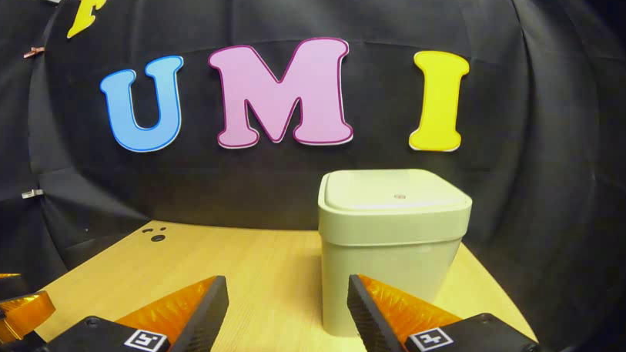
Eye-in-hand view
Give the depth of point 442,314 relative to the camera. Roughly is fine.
Approx. 9cm.
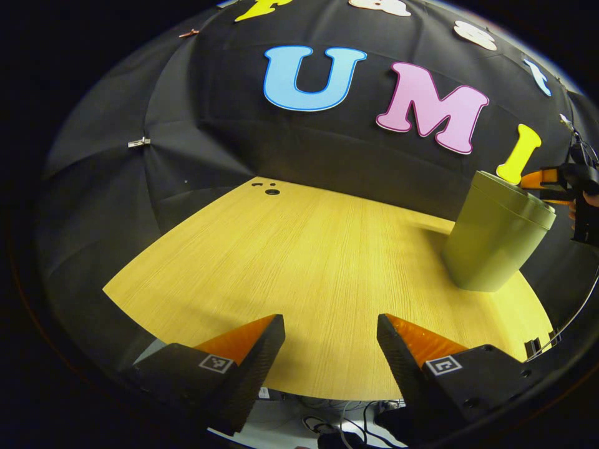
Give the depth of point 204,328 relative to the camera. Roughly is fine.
Approx. 24cm.
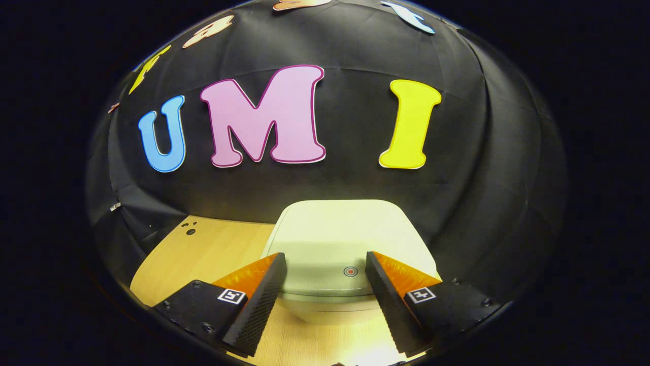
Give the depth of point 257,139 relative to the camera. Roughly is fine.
Approx. 39cm.
